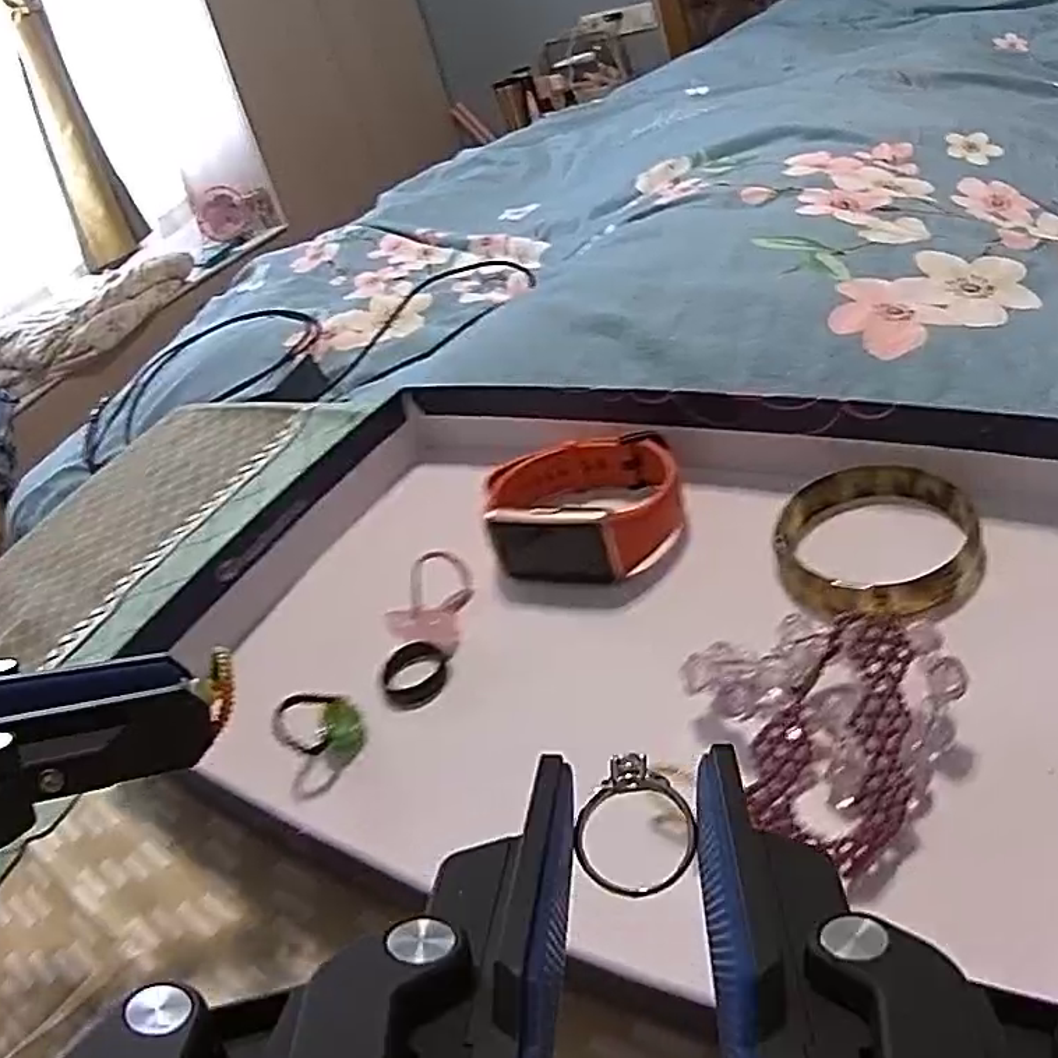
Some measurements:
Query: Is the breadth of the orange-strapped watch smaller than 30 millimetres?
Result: no
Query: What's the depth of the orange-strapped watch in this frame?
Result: roughly 255 millimetres
